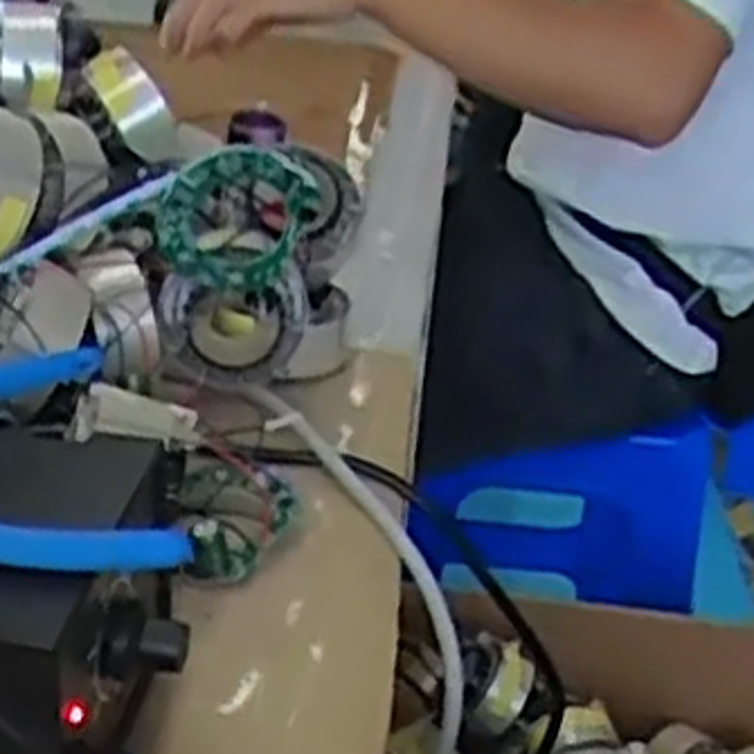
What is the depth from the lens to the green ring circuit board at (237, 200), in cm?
57.3
